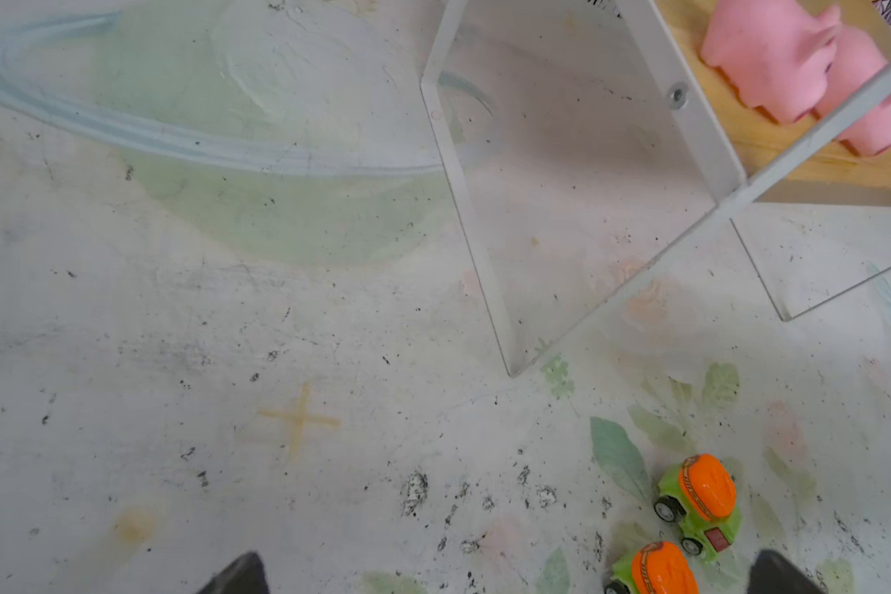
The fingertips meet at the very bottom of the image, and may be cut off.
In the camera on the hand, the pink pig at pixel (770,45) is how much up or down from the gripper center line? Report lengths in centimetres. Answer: up 8.8 cm
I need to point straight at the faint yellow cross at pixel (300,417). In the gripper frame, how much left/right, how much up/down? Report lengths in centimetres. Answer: left 9.0 cm, down 4.8 cm
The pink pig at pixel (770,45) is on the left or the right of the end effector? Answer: right
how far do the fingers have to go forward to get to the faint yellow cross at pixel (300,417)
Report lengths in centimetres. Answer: 11.0 cm
